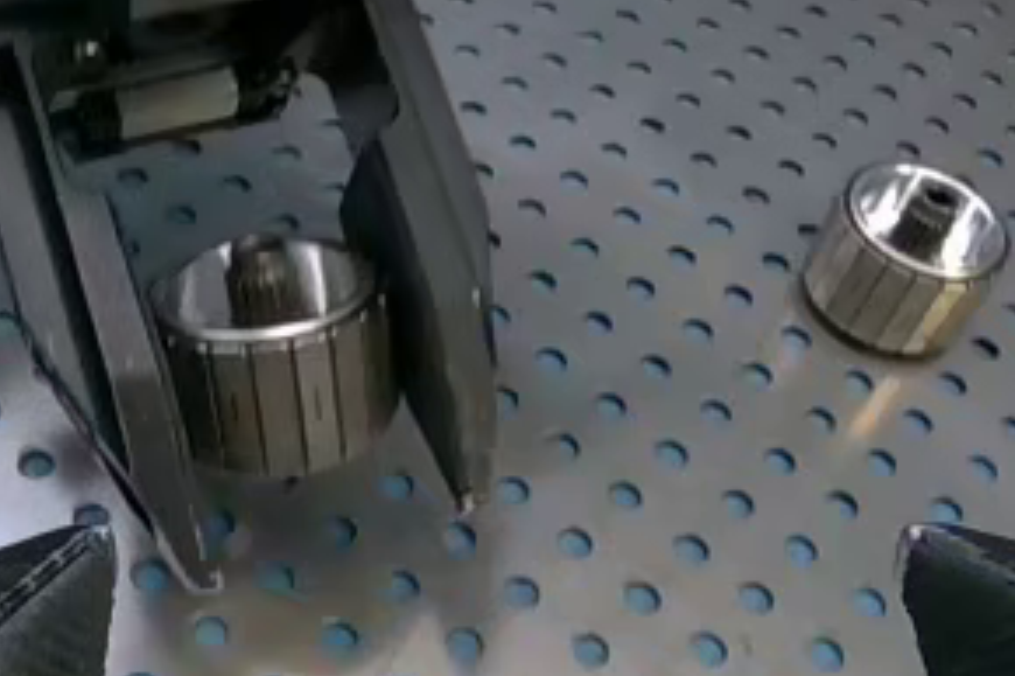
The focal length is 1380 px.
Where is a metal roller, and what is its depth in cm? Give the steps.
Position in the image: (267, 422)
Endpoints: (252, 235), (310, 470)
Size in pixels = sqrt((310 - 252)**2 + (470 - 235)**2) = 242 px
True size ~ 3.9 cm
Depth = focal length * true size / size in pixels = 1380 * 3.9 / 242 = 22.2 cm
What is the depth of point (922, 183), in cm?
27.1
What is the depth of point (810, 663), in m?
0.232
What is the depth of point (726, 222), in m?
0.296
